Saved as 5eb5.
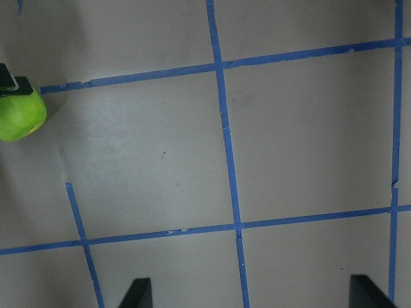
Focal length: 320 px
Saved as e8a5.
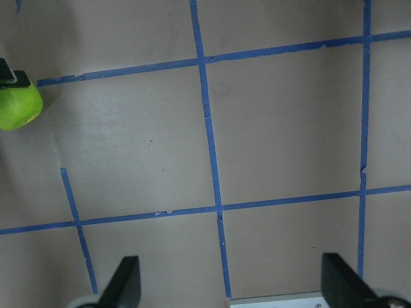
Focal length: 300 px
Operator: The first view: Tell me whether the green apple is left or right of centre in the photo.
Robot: left
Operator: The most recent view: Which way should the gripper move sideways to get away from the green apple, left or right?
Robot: right
